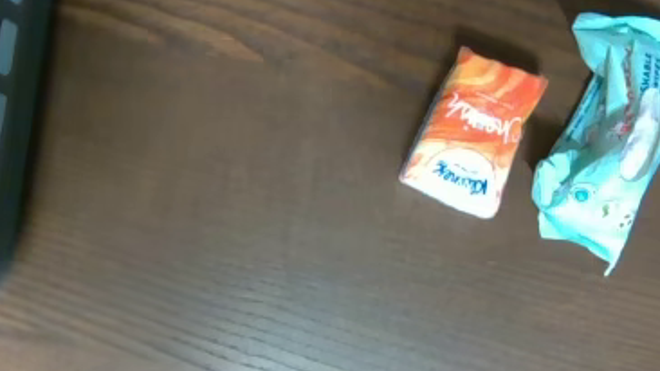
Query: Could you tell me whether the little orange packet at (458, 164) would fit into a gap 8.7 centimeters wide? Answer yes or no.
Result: yes
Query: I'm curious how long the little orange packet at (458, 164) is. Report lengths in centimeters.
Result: 7.2 centimeters
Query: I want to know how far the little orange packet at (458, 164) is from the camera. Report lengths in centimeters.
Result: 28.6 centimeters
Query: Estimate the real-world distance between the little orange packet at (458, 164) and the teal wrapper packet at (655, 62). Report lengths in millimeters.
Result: 101 millimeters
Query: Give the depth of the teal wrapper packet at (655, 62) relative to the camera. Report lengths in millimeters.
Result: 271 millimeters
